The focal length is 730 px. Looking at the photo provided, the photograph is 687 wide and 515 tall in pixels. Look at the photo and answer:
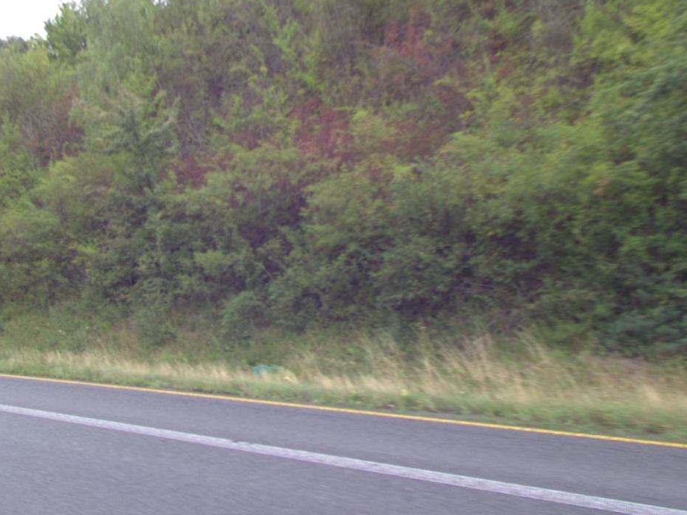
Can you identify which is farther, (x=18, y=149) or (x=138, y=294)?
(x=18, y=149)

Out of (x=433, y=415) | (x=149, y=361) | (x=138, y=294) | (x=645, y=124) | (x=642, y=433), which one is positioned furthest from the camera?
(x=138, y=294)

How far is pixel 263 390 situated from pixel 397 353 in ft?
8.83

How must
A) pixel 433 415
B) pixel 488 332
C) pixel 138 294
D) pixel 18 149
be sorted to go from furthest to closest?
pixel 18 149 → pixel 138 294 → pixel 488 332 → pixel 433 415

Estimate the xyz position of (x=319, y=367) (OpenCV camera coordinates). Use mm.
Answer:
(-434, 1866, 12759)

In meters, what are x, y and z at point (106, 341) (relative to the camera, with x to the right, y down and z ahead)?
(-5.85, 2.02, 17.49)

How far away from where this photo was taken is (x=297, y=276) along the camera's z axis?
1500 cm

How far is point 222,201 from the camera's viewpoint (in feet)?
56.3

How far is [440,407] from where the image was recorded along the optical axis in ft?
32.3

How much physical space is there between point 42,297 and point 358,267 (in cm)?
1023

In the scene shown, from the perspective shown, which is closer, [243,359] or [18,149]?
[243,359]

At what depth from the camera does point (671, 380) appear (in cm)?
1071

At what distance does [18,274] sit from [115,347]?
19.0 feet

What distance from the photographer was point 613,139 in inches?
479

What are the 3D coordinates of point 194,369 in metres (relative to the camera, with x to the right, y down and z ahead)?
(-3.04, 2.21, 14.57)

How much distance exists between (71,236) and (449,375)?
12.5 m

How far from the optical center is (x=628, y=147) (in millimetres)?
11763

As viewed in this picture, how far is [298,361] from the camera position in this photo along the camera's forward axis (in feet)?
45.0

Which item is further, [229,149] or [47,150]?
[47,150]

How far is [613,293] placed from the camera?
1202cm

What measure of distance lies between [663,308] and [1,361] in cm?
1379

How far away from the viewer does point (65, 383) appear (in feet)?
45.2

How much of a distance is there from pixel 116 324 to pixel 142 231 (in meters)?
2.38
